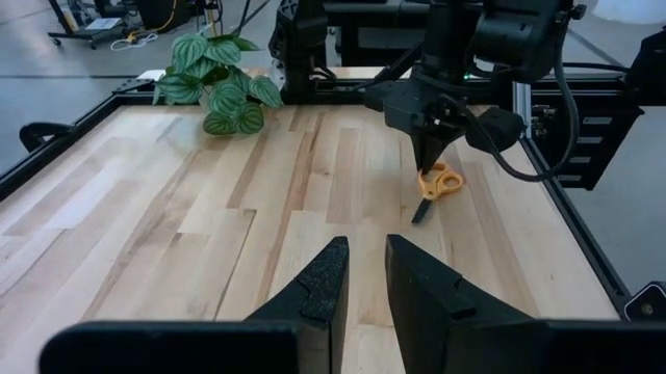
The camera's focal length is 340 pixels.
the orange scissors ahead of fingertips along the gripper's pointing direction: 0.32 m.
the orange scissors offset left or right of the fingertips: Right by 0.13 m.
